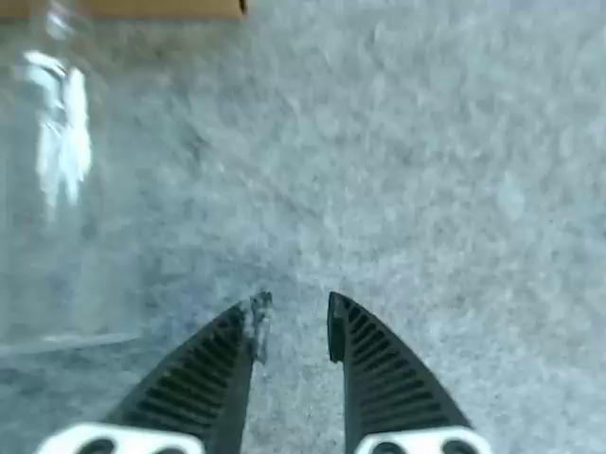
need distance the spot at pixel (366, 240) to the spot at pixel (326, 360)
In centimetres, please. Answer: ~4.4 centimetres
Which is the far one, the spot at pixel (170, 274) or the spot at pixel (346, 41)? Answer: the spot at pixel (346, 41)
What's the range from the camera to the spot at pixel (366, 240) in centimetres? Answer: ~15.4 centimetres
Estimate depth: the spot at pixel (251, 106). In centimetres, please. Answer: ~16.2 centimetres
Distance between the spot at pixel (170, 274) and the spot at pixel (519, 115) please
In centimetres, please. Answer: ~14.5 centimetres
